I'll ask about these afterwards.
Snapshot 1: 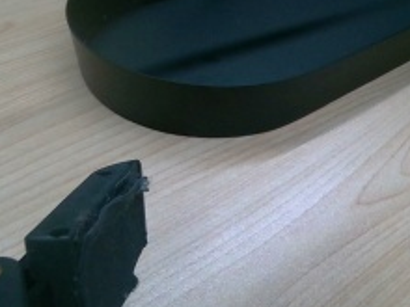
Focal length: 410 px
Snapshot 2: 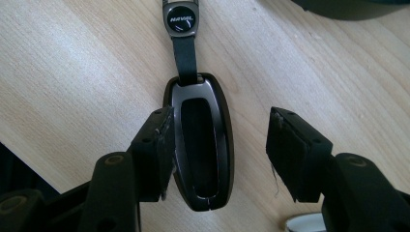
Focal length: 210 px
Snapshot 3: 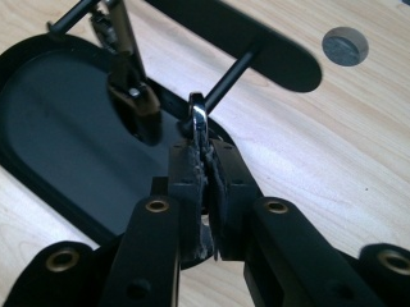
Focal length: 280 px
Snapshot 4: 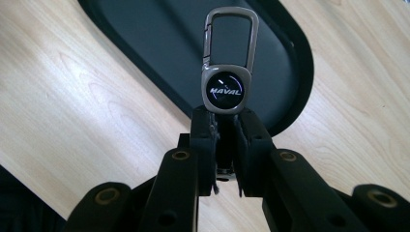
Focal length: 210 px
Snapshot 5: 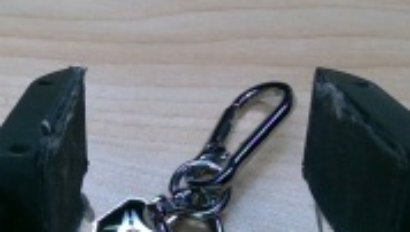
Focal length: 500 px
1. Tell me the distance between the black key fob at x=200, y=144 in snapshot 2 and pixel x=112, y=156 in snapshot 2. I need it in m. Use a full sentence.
Pixel x=112, y=156 in snapshot 2 lies at a distance from the black key fob at x=200, y=144 in snapshot 2 of about 0.061 metres.
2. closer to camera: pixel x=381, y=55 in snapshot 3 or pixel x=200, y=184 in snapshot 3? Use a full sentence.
Of pixel x=381, y=55 in snapshot 3 and pixel x=200, y=184 in snapshot 3, nearest the camera position is pixel x=200, y=184 in snapshot 3.
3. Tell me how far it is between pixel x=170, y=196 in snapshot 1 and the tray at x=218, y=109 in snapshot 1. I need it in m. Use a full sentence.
The direct distance between pixel x=170, y=196 in snapshot 1 and the tray at x=218, y=109 in snapshot 1 works out to 0.045 metres.
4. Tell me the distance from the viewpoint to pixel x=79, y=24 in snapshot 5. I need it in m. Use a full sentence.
Pixel x=79, y=24 in snapshot 5 sits 0.190 metres from the camera.
